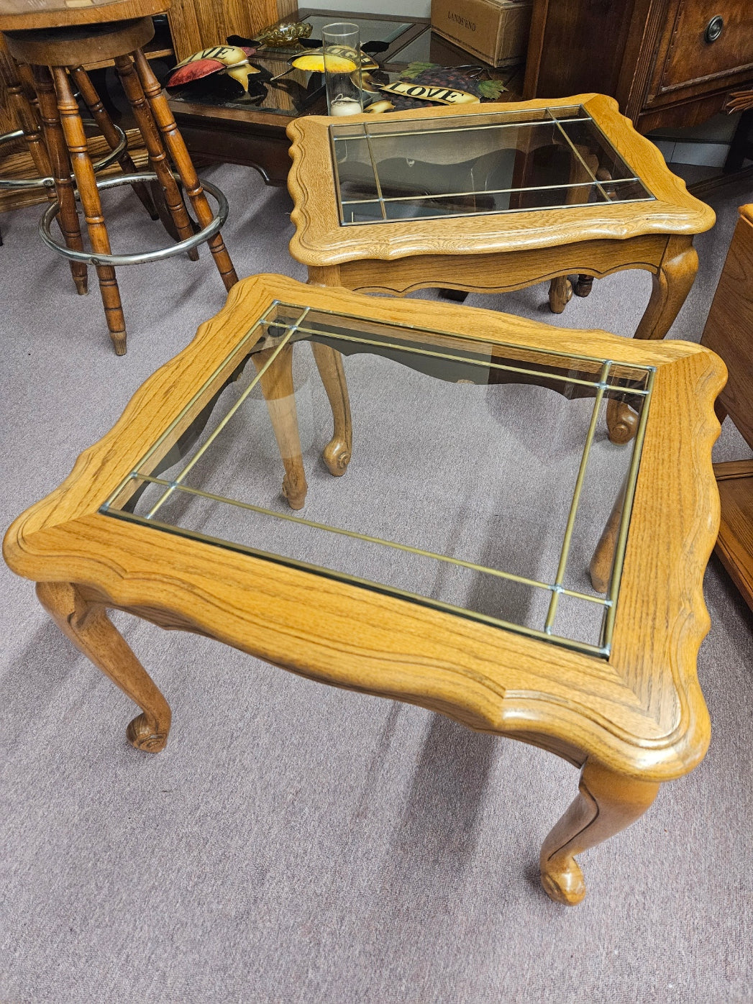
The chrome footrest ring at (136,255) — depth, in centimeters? 159.2 cm
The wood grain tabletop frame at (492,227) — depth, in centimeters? 117.1 cm
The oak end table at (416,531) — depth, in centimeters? 92.3 cm
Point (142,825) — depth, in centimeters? 109.2 cm
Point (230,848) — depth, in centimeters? 107.1 cm
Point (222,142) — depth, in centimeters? 177.0 cm
